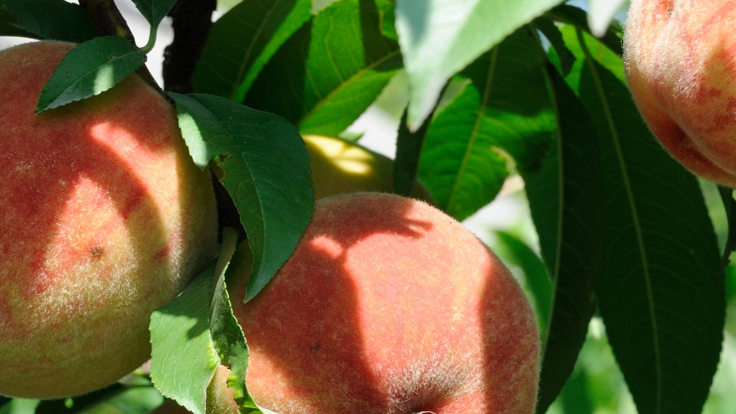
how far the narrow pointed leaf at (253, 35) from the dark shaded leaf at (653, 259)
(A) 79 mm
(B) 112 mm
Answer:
(B) 112 mm
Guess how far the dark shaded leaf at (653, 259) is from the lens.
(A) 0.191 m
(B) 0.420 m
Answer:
(B) 0.420 m
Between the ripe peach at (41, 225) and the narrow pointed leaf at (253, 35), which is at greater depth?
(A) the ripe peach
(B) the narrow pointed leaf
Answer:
(B) the narrow pointed leaf
